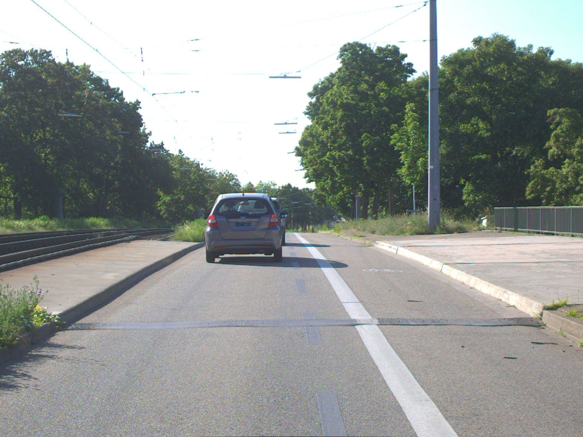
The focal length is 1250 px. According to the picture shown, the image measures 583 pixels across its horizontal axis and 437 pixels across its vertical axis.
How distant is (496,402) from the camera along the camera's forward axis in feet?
30.0

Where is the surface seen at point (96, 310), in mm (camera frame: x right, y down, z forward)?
(-2461, 1159, 15787)

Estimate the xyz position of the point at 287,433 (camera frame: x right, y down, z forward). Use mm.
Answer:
(-25, 1356, 7906)

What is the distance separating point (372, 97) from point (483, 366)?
194 feet

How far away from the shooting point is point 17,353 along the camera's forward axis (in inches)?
438

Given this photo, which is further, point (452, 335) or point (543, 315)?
point (543, 315)

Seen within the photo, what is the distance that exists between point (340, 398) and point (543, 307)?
256 inches

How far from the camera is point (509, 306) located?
651 inches

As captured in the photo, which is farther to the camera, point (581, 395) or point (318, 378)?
point (318, 378)

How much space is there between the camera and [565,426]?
8303mm

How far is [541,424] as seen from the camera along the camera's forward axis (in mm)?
8324

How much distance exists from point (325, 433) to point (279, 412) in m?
0.76

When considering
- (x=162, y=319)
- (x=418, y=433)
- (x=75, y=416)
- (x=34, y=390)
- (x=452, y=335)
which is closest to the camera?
(x=418, y=433)

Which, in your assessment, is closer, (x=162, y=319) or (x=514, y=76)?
(x=162, y=319)

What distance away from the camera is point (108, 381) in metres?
10.0

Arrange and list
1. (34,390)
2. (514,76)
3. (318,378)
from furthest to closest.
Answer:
(514,76) → (318,378) → (34,390)

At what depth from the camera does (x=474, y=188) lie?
7143 cm

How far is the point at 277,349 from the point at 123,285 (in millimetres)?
6774

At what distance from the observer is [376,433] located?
7.88m

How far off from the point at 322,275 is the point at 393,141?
45203mm

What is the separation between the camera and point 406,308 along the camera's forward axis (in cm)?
1602

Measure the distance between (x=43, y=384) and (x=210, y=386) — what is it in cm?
133

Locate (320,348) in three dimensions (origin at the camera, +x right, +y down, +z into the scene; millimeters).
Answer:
(287, 1261, 12161)
